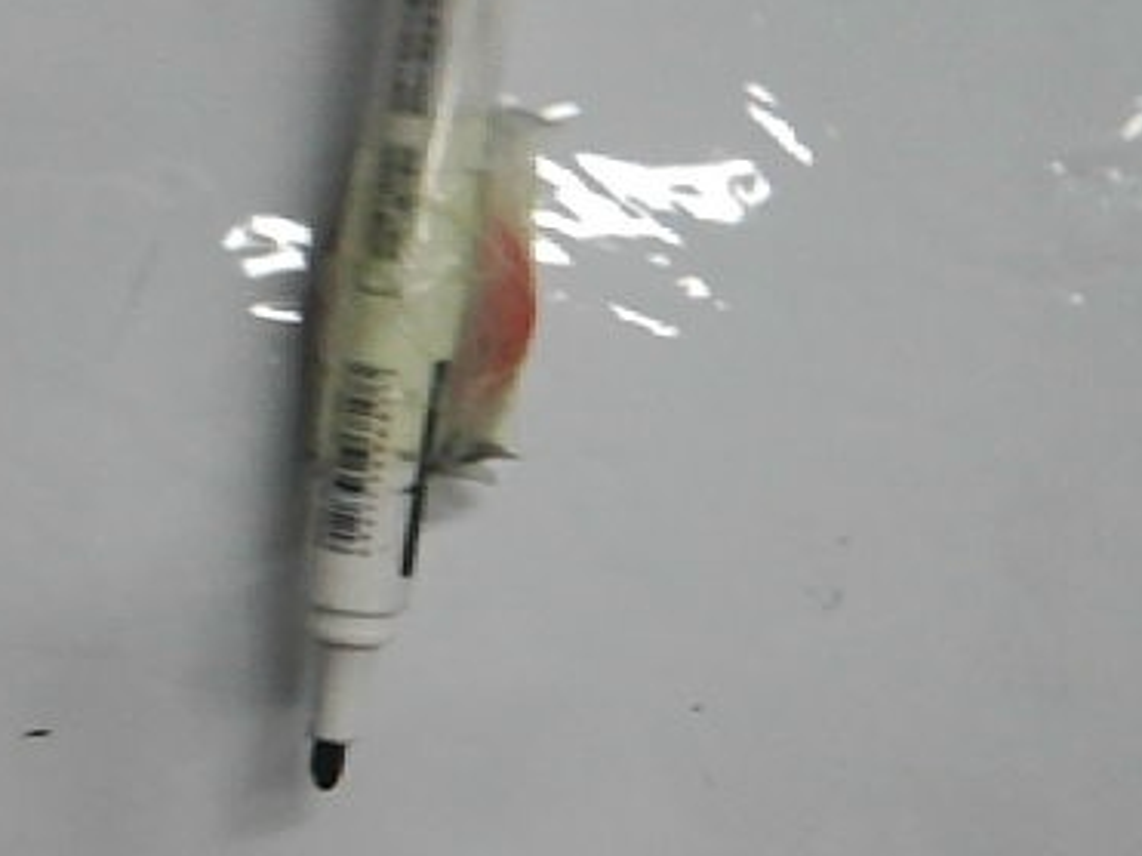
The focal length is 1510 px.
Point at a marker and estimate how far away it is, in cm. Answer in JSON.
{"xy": [404, 269], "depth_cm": 18.1}
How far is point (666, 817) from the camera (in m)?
0.232
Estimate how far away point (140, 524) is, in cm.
20.8
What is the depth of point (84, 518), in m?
0.206
